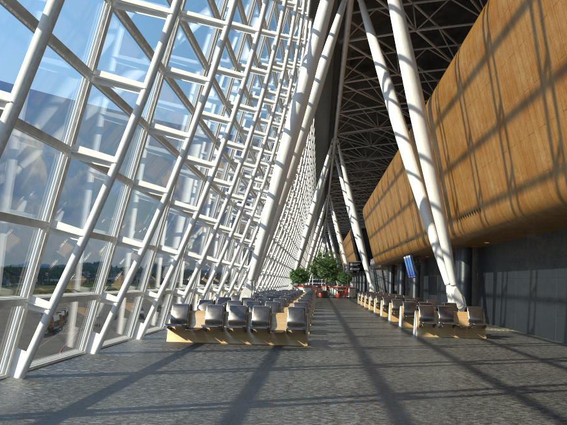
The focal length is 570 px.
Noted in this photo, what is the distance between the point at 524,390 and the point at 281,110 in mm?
21308

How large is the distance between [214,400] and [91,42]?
5225 mm

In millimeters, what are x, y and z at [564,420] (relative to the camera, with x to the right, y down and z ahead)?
(3079, 2281, 6062)

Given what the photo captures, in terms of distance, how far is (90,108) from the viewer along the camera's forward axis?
862 cm

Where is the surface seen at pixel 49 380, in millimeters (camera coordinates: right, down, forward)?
(-3237, 2323, 7650)

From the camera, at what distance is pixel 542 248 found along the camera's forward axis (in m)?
16.7

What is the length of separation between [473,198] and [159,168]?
9.62 metres

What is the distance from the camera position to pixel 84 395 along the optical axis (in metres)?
6.78

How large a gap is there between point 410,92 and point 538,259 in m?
6.90

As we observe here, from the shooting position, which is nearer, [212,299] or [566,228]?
[566,228]

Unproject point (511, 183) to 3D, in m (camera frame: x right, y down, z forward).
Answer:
(5.49, -0.68, 13.82)

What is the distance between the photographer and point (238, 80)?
17.6m

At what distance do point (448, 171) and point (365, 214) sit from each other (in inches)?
1111

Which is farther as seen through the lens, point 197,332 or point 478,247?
point 478,247

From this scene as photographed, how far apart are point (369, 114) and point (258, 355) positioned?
45.8m

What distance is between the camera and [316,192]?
52.3 metres

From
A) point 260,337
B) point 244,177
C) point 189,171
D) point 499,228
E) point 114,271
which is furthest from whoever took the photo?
point 244,177

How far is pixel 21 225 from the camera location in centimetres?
748

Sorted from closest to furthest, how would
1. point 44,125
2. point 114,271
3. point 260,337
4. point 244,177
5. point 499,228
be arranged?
point 44,125
point 114,271
point 260,337
point 499,228
point 244,177

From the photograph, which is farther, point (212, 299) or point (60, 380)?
point (212, 299)

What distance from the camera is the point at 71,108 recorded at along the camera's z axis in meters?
8.08

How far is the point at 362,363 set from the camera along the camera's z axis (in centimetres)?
1009

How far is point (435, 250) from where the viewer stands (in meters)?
21.6
